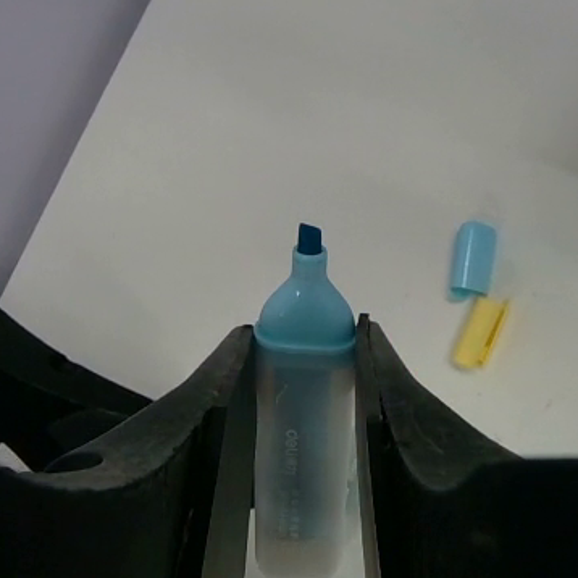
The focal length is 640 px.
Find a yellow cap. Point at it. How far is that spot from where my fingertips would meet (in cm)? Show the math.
Where the fingertips would meet: pixel (308, 339), depth ≈ 14.9 cm
Yellow cap: pixel (478, 331), depth ≈ 34.9 cm
Forward = object depth - fingertip depth = 34.9 - 14.9 = 20.0 cm
Right of the fingertips ≈ 8.6 cm
Down from the fingertips ≈ 2.2 cm
Straight-line distance = √(forward² + right² + down²) = √(20.0² + 8.6² + 2.2²) = 21.9 cm
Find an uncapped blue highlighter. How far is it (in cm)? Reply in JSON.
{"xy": [296, 462], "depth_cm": 15.1}
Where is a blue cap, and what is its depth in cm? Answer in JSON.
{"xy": [470, 257], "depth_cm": 35.9}
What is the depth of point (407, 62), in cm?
43.0
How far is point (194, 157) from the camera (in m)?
0.509
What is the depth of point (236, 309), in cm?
45.6
